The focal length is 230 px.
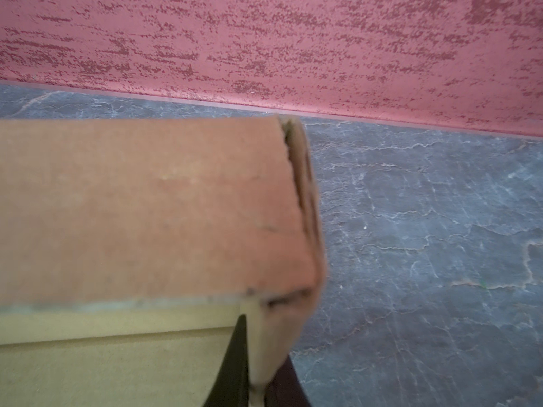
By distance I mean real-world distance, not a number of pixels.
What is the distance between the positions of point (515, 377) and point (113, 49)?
47.9 cm

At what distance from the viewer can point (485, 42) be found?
0.842ft

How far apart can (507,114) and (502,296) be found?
0.253 metres

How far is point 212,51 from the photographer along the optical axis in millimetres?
259

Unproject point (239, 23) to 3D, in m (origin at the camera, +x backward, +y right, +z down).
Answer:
(-0.236, -0.035, -0.179)

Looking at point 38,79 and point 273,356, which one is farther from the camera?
point 38,79

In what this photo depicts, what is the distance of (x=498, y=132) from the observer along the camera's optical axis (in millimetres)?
326

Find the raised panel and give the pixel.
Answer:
(108, 211)

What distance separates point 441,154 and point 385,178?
9.0 centimetres

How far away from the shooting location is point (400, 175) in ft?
0.888

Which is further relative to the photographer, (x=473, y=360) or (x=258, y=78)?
(x=258, y=78)

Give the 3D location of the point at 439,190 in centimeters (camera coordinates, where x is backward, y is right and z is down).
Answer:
(-26.8, 18.3, -1.4)

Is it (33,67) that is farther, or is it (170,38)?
(33,67)

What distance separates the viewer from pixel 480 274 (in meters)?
0.226

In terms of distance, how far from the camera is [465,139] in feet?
1.026

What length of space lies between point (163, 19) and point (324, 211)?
255 mm

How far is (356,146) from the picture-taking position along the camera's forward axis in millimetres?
284

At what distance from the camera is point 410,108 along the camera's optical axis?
326mm
